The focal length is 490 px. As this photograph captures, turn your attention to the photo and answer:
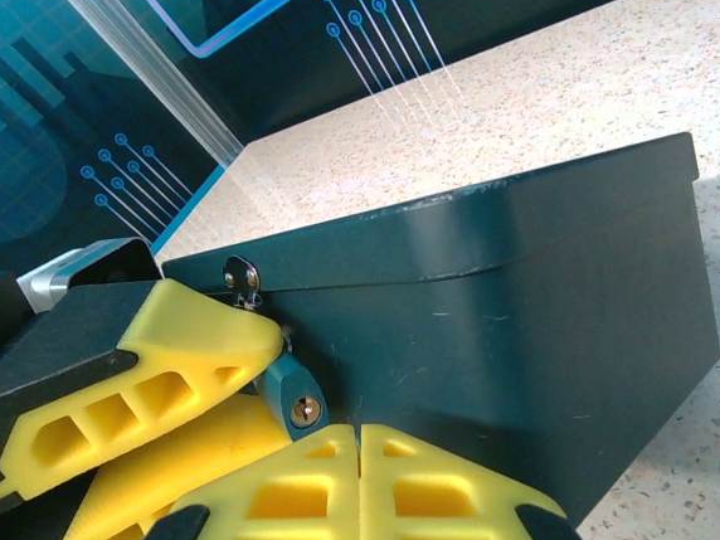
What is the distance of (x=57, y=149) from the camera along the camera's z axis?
2.210ft

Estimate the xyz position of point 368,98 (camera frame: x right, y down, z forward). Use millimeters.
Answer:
(10, -216, 620)

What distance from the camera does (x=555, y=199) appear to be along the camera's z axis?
99 millimetres

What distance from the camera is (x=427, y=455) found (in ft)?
0.257

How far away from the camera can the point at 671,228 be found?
0.472 ft

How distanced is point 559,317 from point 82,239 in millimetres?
739

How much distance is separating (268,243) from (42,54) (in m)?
0.733

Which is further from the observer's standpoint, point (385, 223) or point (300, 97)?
point (300, 97)

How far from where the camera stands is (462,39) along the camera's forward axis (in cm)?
53.5

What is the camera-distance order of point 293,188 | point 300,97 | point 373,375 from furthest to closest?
point 300,97 → point 293,188 → point 373,375

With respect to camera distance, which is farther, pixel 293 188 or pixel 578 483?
pixel 293 188

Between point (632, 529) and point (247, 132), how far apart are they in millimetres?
778

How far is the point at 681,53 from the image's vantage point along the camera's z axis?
1.064ft

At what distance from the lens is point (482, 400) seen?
0.310ft

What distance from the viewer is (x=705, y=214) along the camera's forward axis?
23.2cm

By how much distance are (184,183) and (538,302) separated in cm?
79.9

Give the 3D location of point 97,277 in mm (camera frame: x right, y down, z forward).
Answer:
(-99, 3, 184)

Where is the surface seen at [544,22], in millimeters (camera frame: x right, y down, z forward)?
(182, -245, 486)

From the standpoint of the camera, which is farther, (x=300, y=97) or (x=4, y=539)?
(x=300, y=97)

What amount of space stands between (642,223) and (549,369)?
59mm

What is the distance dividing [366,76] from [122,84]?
389 mm

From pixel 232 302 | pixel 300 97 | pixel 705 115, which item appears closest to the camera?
pixel 232 302

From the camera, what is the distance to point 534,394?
0.310 feet
